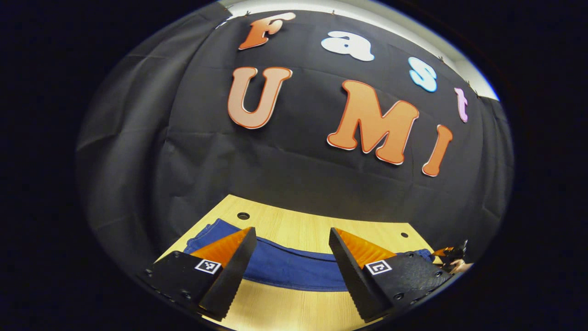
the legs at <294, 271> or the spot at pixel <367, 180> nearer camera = the legs at <294, 271>
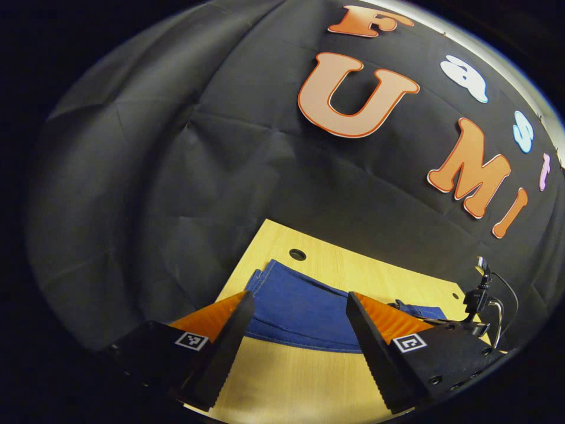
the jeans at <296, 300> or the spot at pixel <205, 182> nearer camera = the jeans at <296, 300>
